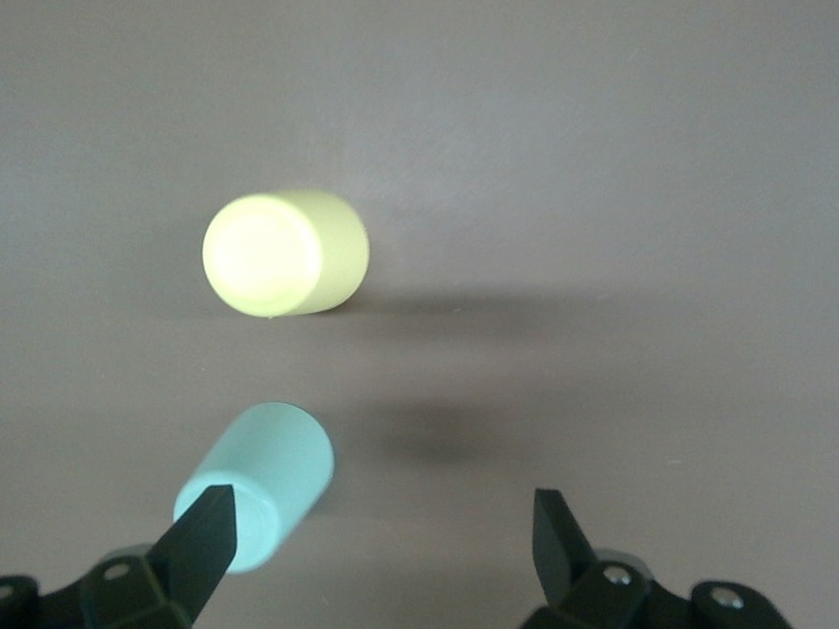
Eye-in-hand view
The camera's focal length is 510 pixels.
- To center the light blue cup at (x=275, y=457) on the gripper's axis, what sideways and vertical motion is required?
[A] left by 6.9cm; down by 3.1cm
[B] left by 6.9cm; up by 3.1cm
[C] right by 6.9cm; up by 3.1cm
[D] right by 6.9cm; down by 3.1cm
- [A] left by 6.9cm; down by 3.1cm
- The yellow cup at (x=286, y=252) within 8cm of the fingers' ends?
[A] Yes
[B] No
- [B] No
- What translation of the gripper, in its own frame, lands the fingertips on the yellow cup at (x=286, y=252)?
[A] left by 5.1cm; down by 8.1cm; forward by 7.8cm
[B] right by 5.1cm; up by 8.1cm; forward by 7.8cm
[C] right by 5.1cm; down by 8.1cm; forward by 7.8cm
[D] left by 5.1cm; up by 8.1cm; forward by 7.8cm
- [D] left by 5.1cm; up by 8.1cm; forward by 7.8cm
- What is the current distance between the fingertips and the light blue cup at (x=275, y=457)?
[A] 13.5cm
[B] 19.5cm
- [A] 13.5cm
